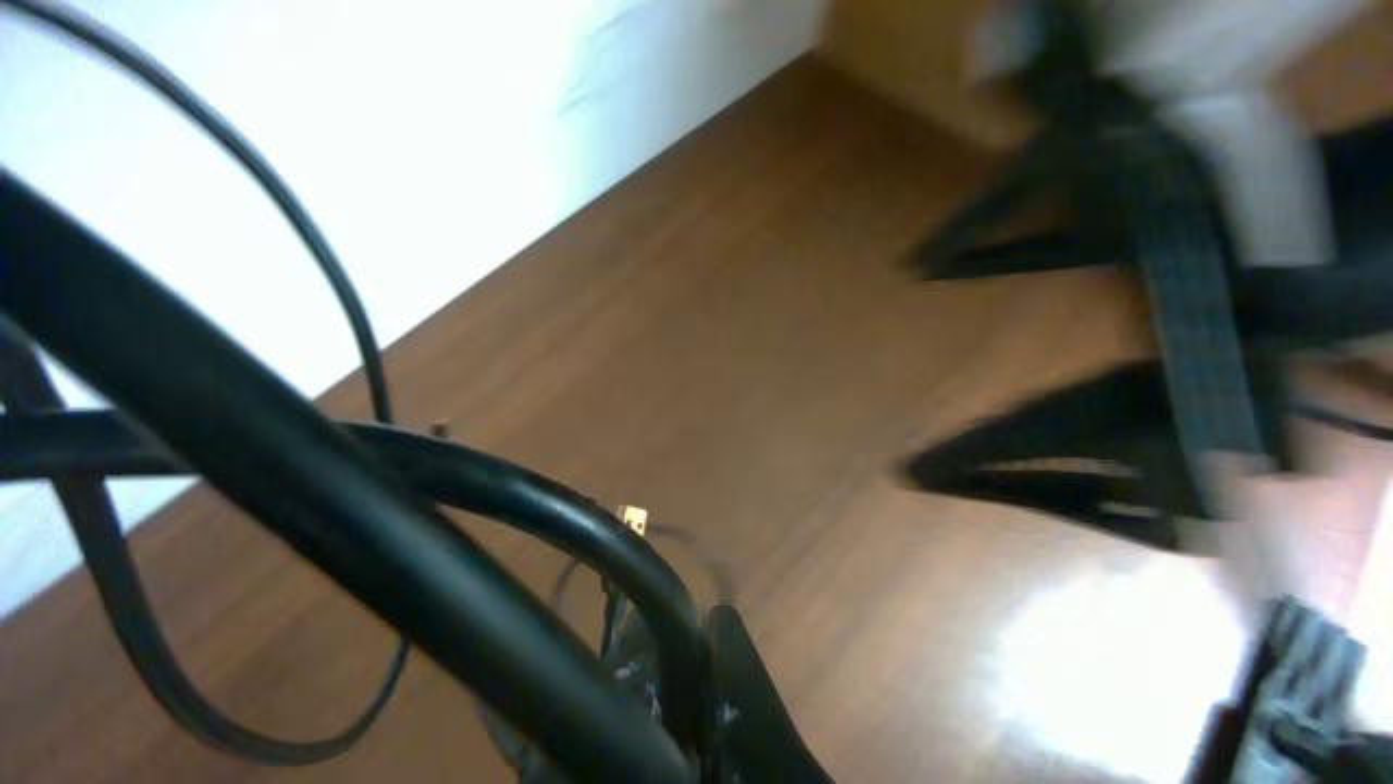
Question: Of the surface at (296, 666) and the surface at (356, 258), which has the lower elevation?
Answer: The surface at (296, 666)

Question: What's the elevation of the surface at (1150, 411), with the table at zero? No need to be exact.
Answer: 43 cm

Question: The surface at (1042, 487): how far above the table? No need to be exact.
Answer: 38 cm

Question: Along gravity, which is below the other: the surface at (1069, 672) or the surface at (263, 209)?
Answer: The surface at (1069, 672)

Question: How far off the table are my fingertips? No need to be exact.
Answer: 46 cm

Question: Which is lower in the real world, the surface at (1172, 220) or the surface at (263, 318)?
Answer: The surface at (263, 318)

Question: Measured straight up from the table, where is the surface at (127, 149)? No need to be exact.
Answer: 28 cm

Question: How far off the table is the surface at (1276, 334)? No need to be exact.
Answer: 44 cm

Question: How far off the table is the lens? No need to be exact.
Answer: 56 cm

